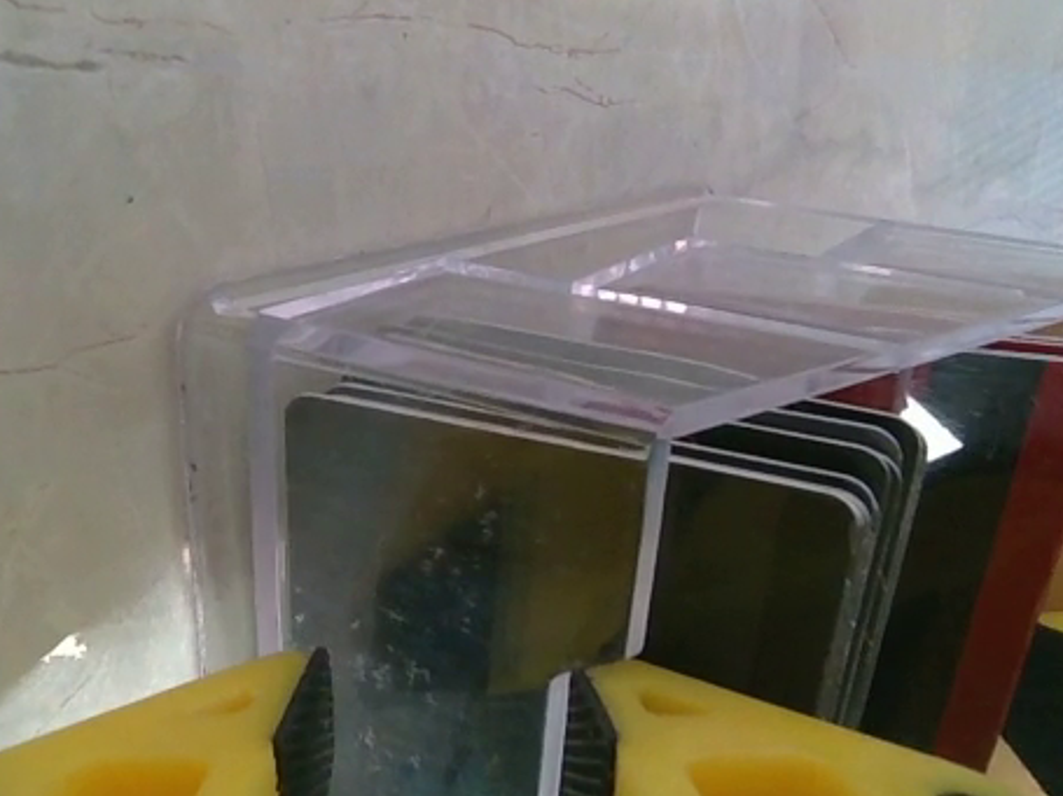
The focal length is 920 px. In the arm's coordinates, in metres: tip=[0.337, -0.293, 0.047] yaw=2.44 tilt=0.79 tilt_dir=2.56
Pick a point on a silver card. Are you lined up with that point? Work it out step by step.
Silver card: at (452, 540)
Spot straight below the gripper: (445, 702)
Offset right in the image: about 0.002 m
Offset up in the image: about 0.018 m
Image right, in the arm's axes = (cos(yaw), sin(yaw)) = (cos(2.44), sin(2.44)) = (-0.764, 0.645)
Image up, in the arm's axes = (-sin(yaw), cos(yaw)) = (-0.645, -0.764)
Move = offset right * image right + offset up * image up = 0.002 * (-0.764, 0.645) + 0.018 * (-0.645, -0.764) = (-0.013, -0.012) m
New position = tip + move = (0.337, -0.293) + (-0.013, -0.012) = (0.324, -0.305) m
Distance to move = sqrt((-0.013)^2 + (-0.012)^2) = 0.018 m
Lined up (within 0.02 m)? 0.018 < 0.02, so yes
